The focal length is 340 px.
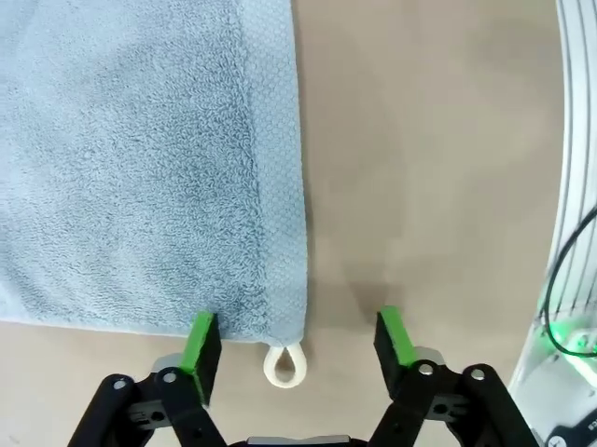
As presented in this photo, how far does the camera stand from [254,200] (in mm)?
133

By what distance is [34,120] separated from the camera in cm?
11.9

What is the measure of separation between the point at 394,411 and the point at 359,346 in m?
0.078

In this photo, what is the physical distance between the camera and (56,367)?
176 millimetres

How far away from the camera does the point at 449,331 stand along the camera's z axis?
15.6 centimetres

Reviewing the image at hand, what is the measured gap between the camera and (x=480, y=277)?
0.145 metres

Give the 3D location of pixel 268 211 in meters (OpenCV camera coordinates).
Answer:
(-0.012, -0.007, 0.135)

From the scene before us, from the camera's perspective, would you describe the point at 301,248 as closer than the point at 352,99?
No

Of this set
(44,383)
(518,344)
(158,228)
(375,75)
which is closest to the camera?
(375,75)

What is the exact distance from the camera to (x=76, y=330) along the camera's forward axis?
0.162 meters

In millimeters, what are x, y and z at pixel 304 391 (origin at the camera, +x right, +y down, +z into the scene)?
(4, 88, 172)

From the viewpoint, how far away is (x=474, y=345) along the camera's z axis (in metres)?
0.160

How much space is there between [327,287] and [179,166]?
0.081 m

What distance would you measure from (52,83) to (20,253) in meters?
0.097

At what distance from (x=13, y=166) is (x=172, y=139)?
0.095 metres

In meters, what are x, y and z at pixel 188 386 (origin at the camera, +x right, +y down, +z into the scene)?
(-0.033, 0.048, 0.092)

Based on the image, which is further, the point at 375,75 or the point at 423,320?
the point at 423,320

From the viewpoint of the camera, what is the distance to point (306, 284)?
14.6cm

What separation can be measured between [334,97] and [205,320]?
10.4cm

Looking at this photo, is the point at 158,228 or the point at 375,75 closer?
the point at 375,75

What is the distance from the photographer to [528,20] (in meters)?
0.101

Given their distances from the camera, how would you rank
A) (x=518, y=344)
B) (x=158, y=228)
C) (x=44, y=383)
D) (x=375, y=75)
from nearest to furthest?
(x=375, y=75) < (x=158, y=228) < (x=518, y=344) < (x=44, y=383)

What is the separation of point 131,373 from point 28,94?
0.163m
